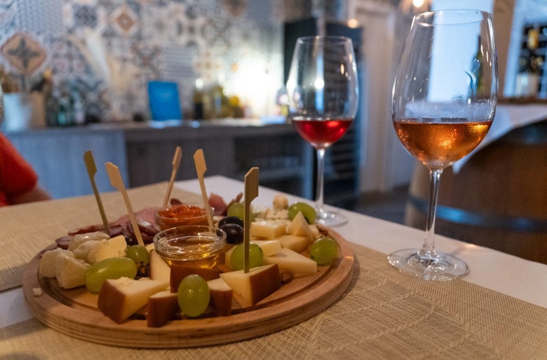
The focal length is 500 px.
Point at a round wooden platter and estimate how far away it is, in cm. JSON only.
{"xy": [189, 332], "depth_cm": 35.8}
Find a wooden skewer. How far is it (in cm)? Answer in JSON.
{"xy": [247, 212], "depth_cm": 40.8}
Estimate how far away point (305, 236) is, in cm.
50.1
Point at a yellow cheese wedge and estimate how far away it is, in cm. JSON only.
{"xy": [126, 296], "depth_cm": 36.3}
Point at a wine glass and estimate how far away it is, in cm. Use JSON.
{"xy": [442, 112], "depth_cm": 46.7}
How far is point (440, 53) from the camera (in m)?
0.465
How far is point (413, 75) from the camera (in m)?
0.471
